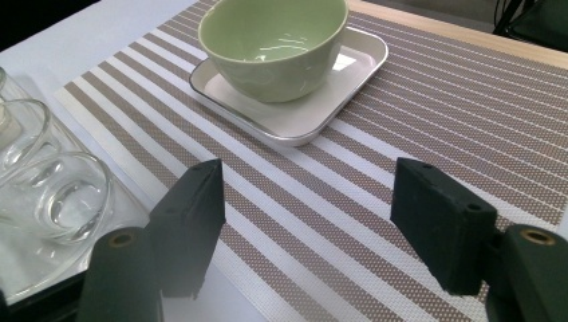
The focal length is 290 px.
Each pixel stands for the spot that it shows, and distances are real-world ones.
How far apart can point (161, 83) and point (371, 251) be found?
0.27 meters

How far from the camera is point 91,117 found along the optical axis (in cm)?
29.8

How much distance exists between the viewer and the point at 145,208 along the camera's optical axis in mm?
224

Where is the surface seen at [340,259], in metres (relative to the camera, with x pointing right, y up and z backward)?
(0.036, -0.062, -0.181)

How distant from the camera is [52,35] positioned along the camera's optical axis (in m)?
0.42

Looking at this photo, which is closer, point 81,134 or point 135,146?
point 135,146

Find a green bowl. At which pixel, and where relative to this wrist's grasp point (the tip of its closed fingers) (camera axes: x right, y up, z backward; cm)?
(275, 40), offset (-1.6, 12.6, -17.5)

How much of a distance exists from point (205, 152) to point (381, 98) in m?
0.16

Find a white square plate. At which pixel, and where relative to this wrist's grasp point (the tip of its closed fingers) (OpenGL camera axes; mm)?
(302, 114), offset (8, 48, -139)

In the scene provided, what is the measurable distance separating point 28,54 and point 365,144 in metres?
0.47

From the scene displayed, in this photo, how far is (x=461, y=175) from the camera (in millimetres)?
202

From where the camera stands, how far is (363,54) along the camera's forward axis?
0.944 feet

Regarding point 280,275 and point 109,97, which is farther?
point 109,97

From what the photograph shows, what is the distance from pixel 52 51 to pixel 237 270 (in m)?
0.41

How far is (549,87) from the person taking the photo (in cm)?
23.5

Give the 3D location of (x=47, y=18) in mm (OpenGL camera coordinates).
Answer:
(-827, 499, -1015)

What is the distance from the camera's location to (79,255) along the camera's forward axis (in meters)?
0.21

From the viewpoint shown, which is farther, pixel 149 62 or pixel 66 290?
pixel 149 62

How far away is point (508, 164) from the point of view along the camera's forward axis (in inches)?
7.95
